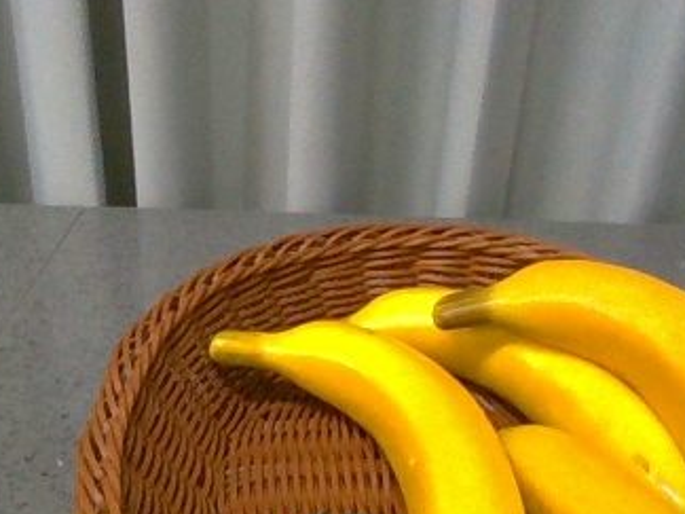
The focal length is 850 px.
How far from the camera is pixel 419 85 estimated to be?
0.653 meters

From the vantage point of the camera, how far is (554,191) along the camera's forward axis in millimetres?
681

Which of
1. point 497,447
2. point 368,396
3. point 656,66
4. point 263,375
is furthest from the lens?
point 656,66

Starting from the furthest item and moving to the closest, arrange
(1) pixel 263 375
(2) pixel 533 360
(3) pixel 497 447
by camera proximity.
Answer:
(1) pixel 263 375 → (2) pixel 533 360 → (3) pixel 497 447

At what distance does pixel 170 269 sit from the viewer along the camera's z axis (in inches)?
21.19

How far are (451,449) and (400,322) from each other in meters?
0.119

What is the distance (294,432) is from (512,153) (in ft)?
1.217

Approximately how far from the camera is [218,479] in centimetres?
32.6

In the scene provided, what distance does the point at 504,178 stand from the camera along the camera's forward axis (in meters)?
0.662

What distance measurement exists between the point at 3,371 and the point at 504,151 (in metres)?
0.398

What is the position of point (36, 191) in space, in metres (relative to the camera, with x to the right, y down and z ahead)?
(-0.243, -0.053, 0.655)

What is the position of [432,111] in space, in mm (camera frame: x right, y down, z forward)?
(65, -107, 656)

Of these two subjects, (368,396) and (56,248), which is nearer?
(368,396)

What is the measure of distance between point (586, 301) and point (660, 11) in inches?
14.04

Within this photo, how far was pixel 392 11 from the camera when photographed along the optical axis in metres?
0.632

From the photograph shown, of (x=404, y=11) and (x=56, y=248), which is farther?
(x=404, y=11)

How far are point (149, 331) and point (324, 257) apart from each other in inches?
4.44

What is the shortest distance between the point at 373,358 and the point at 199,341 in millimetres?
78

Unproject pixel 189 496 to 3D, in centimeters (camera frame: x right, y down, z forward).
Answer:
(-5.7, 8.9, 30.2)

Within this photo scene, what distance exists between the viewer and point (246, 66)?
64.2 centimetres

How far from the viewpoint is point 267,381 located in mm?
389

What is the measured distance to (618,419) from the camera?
0.325 m

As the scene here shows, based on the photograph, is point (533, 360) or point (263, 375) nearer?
point (533, 360)
